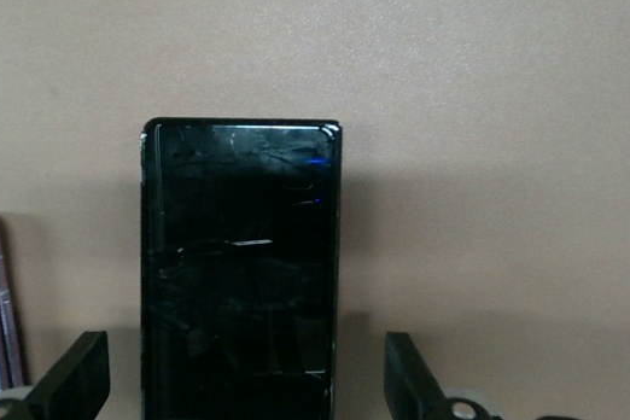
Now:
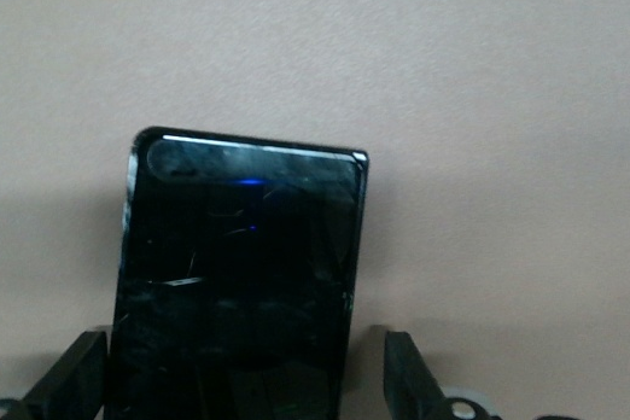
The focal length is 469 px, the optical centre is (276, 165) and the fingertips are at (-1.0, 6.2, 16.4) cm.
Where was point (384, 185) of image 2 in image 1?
[392, 174]
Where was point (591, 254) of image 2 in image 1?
[595, 246]
